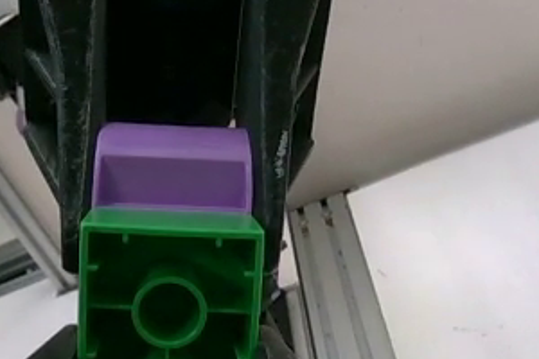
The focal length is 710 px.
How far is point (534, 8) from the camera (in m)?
0.744
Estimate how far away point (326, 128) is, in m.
0.823
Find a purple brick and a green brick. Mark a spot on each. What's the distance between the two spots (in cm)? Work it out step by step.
Purple brick: at (150, 166), depth ≈ 14.0 cm
Green brick: at (169, 277), depth ≈ 12.2 cm
Gap across the image ≈ 2.2 cm
Depth gap = 14.0 - 12.2 = 1.8 cm
Total distance = √(gap across the image² + depth gap²) = √(2.2² + 1.8²) = 2.8 cm
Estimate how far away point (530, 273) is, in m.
0.598
